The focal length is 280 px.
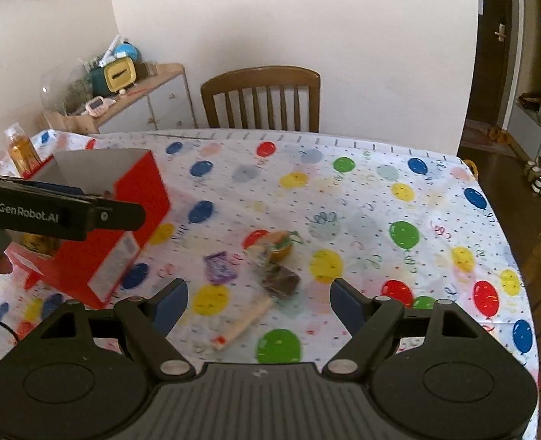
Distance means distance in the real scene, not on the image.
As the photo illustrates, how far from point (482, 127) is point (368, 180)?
274.5cm

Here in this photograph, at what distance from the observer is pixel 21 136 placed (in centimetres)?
45.3

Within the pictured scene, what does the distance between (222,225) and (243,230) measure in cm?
3.4

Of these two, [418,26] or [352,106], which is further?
[352,106]

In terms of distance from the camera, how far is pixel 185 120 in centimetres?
123.5

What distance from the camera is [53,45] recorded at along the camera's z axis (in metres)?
0.720

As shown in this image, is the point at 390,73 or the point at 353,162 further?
the point at 390,73

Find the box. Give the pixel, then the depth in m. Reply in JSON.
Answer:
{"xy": [102, 254], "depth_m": 0.296}

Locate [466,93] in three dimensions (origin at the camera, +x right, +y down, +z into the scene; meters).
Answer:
(0.822, -0.520, 0.896)

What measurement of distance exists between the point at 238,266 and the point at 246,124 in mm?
876

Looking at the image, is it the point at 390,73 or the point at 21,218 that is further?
the point at 390,73

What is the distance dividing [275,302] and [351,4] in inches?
41.99

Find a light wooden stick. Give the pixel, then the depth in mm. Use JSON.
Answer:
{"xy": [247, 321], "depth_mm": 281}

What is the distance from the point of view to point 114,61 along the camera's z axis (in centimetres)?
91.9

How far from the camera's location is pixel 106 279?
0.305 m

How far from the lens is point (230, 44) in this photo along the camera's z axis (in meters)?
1.035

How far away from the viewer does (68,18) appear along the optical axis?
0.734 metres

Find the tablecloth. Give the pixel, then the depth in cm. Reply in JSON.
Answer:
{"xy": [358, 205], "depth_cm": 40.5}

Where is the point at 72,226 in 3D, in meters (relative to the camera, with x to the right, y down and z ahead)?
(-0.101, 0.003, 0.120)

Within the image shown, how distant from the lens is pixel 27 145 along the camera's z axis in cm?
46.7
